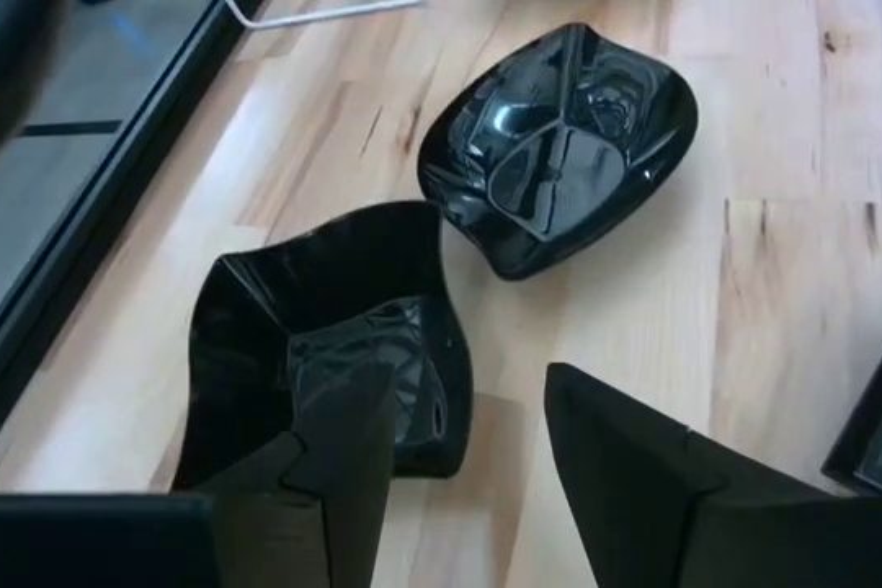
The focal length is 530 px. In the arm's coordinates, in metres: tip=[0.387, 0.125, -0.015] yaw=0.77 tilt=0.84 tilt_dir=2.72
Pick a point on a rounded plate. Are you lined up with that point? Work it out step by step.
Rounded plate: pixel (562, 146)
Going straight down, the gripper lands at: (528, 431)
Offset right in the image ~ 0.021 m
Offset up in the image ~ 0.087 m
Image right, in the arm's axes = (cos(yaw), sin(yaw)) = (cos(0.77), sin(0.77)) = (0.718, 0.696)
Image up, in the arm's axes = (-sin(yaw), cos(yaw)) = (-0.696, 0.718)
Move = offset right * image right + offset up * image up = 0.021 * (0.718, 0.696) + 0.087 * (-0.696, 0.718) = (-0.045, 0.077) m
Goal = tip + move = (0.387, 0.125) + (-0.045, 0.077) = (0.342, 0.202) m
Distance to move = sqrt((-0.045)**2 + 0.077**2) = 0.089 m
Lined up (within 0.02 m)? 0.089 >= 0.02, so no
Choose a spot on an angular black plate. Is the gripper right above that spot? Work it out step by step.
Angular black plate: pixel (327, 353)
Going straight down, the gripper lands at: (528, 431)
Offset right in the image ~ -0.069 m
Offset up in the image ~ 0.031 m
Image right, in the arm's axes = (cos(yaw), sin(yaw)) = (cos(0.77), sin(0.77)) = (0.718, 0.696)
Image up, in the arm's axes = (-sin(yaw), cos(yaw)) = (-0.696, 0.718)
Move = offset right * image right + offset up * image up = -0.069 * (0.718, 0.696) + 0.031 * (-0.696, 0.718) = (-0.071, -0.026) m
Goal = tip + move = (0.387, 0.125) + (-0.071, -0.026) = (0.316, 0.099) m
Distance to move = sqrt((-0.071)**2 + (-0.026)**2) = 0.076 m
Lined up (within 0.02 m)? 0.076 >= 0.02, so no
